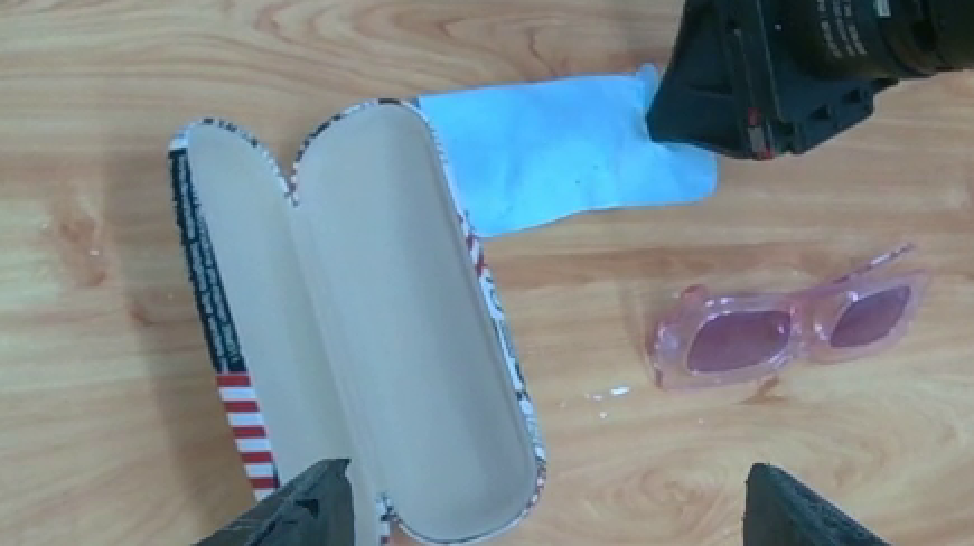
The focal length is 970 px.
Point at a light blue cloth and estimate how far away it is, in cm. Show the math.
Position in the image: (554, 155)
Opposite edges: (558, 78), (580, 211)
Size in pixels = √((580 − 558)² + (211 − 78)²) = 135 px
Real size ≈ 5.8 cm
Depth = focal length × real size ÷ size in pixels = 970 × 5.8 ÷ 135 = 41.7 cm
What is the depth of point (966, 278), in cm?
50.7
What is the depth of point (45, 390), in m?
0.32
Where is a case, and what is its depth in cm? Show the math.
Position in the image: (361, 352)
Opposite edges: (296, 158), (423, 540)
Size in pixels = √((423 − 296)² + (540 − 158)²) = 403 px
Real size ≈ 14.7 cm
Depth = focal length × real size ÷ size in pixels = 970 × 14.7 ÷ 403 = 35.4 cm
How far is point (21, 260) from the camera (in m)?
0.32
